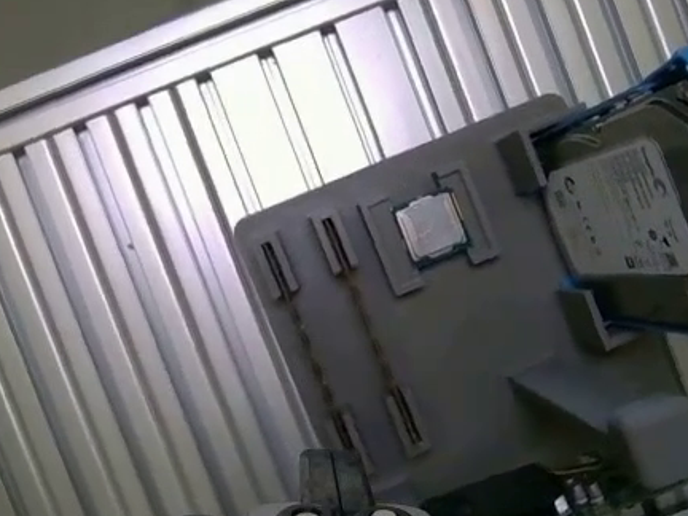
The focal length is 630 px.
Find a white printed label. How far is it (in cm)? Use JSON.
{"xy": [615, 212], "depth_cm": 28.8}
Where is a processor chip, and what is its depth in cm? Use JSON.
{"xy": [432, 228], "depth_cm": 35.2}
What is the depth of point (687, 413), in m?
0.229
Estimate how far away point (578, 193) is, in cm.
31.3
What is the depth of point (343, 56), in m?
0.370
